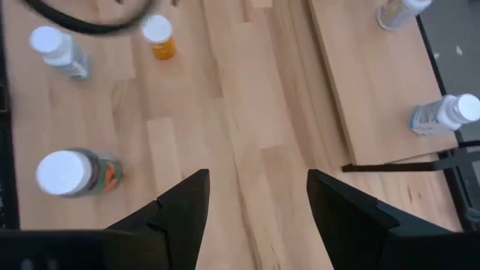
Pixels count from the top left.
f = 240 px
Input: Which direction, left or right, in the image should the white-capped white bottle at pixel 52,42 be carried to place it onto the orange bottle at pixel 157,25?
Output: Right.
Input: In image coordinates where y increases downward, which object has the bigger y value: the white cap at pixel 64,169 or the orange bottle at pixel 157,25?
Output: The white cap.
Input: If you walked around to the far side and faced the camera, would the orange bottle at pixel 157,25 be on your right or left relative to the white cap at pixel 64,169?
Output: Left.
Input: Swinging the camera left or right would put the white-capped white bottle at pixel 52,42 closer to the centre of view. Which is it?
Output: Left.
